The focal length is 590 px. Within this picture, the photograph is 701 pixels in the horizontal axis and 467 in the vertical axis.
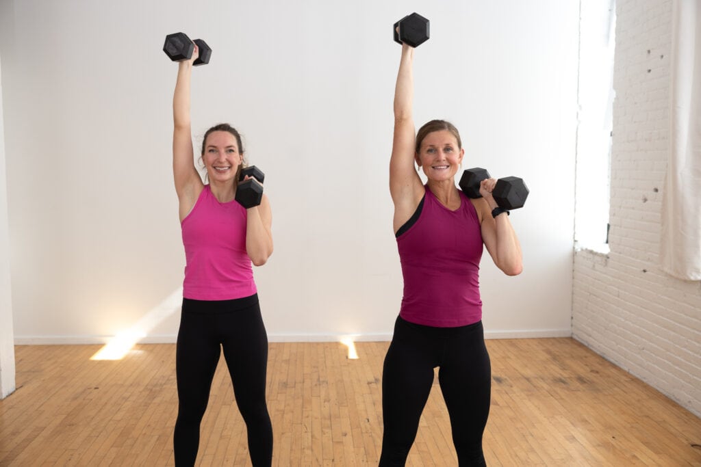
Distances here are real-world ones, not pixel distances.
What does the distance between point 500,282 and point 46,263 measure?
353 centimetres

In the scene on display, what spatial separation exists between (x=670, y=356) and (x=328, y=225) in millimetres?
2474

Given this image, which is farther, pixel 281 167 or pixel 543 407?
pixel 281 167

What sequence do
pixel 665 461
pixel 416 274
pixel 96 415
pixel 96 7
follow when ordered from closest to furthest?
pixel 416 274 → pixel 665 461 → pixel 96 415 → pixel 96 7

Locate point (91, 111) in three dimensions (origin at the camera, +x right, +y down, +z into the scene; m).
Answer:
(-1.95, -0.92, 4.46)

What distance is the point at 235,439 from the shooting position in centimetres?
297

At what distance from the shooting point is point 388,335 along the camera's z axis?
15.4 ft

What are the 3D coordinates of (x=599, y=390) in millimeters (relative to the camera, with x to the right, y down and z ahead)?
(1517, 956, 3625)

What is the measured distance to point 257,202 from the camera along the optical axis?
2064 mm

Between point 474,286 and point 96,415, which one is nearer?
point 474,286

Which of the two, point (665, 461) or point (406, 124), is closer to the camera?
point (406, 124)

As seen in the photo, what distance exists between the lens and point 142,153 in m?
4.50

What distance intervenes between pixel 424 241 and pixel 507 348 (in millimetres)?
2955

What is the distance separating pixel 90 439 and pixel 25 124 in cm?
263

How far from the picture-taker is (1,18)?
437 centimetres

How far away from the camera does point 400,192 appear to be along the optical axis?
73.8 inches

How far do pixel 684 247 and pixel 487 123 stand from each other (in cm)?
183

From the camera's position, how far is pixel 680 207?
10.6 feet

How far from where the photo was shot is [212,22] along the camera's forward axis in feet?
14.6

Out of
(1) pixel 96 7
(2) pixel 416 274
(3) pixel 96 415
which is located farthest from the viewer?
(1) pixel 96 7

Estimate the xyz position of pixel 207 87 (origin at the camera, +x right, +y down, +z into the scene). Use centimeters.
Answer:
(-108, -110, 448)

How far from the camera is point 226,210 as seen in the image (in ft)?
7.11

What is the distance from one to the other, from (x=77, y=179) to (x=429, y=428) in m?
3.19
